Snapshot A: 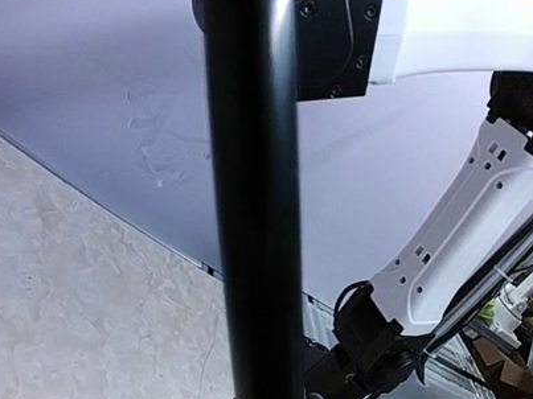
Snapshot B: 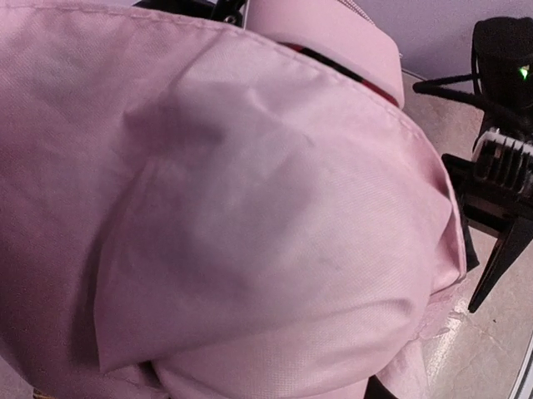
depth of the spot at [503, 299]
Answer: 11.8 inches
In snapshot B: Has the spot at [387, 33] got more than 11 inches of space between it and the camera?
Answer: yes
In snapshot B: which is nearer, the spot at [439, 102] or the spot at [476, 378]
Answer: the spot at [476, 378]
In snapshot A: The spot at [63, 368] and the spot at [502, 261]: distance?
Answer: 24.4 inches
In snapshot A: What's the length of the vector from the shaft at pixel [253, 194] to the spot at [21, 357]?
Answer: 12.6 inches
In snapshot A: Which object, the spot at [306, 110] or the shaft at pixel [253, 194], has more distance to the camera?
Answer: the spot at [306, 110]
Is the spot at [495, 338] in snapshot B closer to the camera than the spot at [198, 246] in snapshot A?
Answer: yes
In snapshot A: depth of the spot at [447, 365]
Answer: 32.1 inches
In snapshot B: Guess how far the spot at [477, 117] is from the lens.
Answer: 18.5 inches
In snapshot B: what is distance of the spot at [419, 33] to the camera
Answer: 20.4 inches
